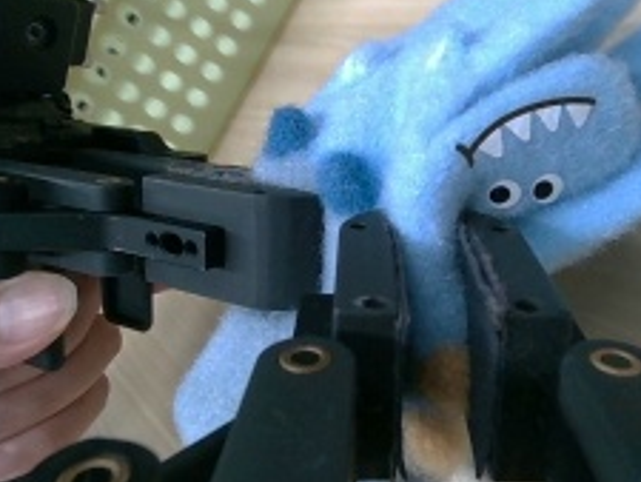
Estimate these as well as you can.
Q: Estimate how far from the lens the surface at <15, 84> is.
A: 0.183 metres
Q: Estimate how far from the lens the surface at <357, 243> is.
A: 0.090 metres
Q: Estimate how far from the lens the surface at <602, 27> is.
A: 0.094 metres
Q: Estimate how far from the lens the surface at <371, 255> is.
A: 0.086 metres
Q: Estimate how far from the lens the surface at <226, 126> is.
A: 0.323 metres
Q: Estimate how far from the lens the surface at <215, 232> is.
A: 0.123 metres
